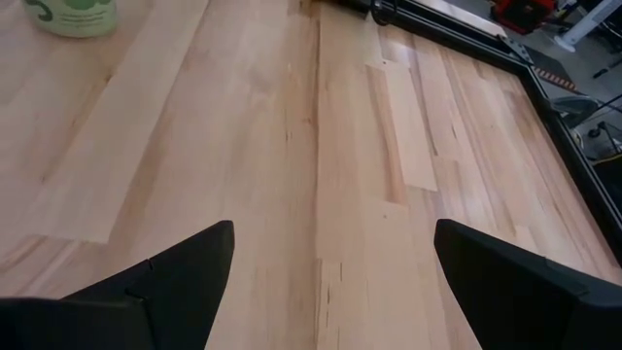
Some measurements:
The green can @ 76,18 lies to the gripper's left.
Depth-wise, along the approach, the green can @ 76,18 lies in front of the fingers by 18.4 cm.
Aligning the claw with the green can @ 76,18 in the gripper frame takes 19.8 cm to the left and 8.7 cm up.
